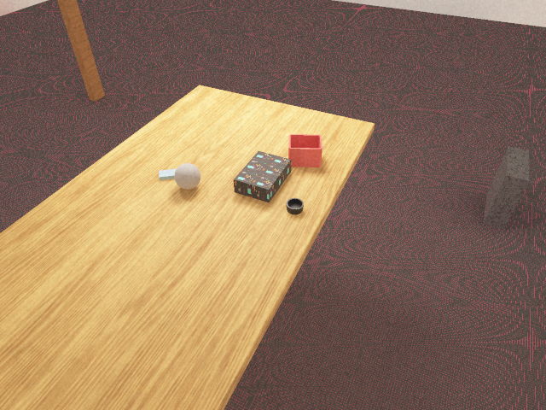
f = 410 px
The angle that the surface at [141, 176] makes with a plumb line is 90°.
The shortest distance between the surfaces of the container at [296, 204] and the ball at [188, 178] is 9 in.
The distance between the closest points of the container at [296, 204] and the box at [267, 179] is 2 in.
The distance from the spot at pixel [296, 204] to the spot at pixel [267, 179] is 4 in.
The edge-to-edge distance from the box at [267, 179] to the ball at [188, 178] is 4 in.
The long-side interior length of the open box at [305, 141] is 3 in.
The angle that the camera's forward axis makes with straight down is 48°.
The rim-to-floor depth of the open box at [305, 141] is 2 in.
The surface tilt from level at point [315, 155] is 90°.
